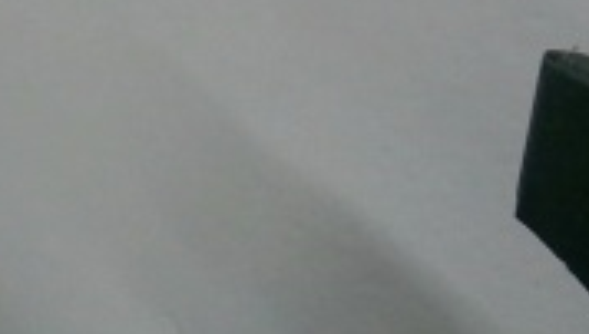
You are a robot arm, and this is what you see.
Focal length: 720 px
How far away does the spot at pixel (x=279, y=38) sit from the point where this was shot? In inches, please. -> about 6.6 inches
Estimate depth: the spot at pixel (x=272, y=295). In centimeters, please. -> about 14.1 centimeters
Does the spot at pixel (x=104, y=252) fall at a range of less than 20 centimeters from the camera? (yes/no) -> yes
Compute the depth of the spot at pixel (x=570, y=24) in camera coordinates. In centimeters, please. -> about 16.5 centimeters
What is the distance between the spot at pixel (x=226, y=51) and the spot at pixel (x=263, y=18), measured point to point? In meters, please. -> about 0.012 meters
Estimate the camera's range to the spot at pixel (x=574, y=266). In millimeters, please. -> about 98 millimeters
